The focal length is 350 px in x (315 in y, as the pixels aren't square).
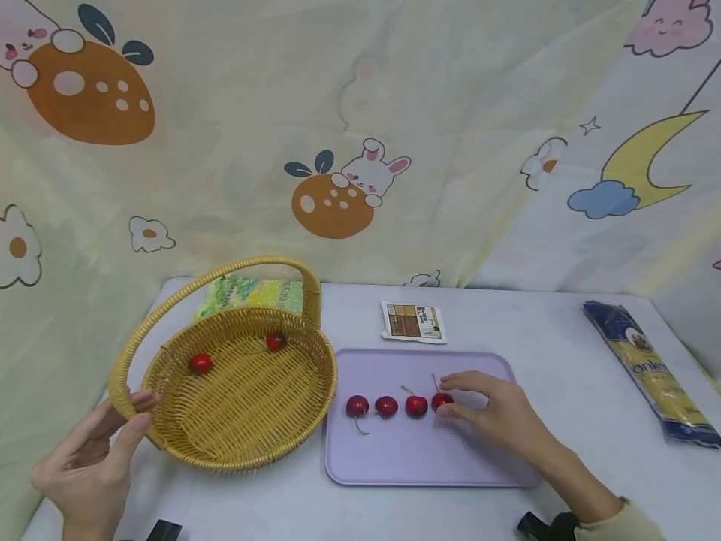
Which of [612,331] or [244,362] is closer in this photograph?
[244,362]

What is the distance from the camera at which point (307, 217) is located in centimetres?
57.3

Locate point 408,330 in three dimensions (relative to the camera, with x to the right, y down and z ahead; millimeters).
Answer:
(87, 119, 636)

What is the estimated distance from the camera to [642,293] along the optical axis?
2.435ft

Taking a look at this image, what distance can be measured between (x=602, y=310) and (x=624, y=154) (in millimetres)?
327

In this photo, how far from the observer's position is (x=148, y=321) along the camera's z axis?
29.9 centimetres

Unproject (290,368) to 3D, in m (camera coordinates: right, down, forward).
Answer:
(-0.112, 0.175, 0.561)

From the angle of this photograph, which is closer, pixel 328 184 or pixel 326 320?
pixel 328 184

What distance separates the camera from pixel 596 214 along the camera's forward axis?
595mm

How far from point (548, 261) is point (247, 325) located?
0.58 m

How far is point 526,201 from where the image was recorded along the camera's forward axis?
1.901ft

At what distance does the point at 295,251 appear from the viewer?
634 mm

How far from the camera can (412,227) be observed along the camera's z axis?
0.60 metres

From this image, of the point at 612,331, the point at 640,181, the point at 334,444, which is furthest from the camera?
the point at 612,331

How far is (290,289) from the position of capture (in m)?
0.66

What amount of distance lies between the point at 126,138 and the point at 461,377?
56.5cm

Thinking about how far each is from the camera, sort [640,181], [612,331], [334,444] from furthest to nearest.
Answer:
[612,331] → [640,181] → [334,444]

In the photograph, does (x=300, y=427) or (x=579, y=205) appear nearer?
(x=300, y=427)

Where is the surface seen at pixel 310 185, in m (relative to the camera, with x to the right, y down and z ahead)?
(-0.077, -0.144, 0.530)

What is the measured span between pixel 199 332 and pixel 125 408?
219mm

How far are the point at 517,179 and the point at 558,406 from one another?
40.2cm

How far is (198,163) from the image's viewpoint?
484 millimetres

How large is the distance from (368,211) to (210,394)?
0.39 meters
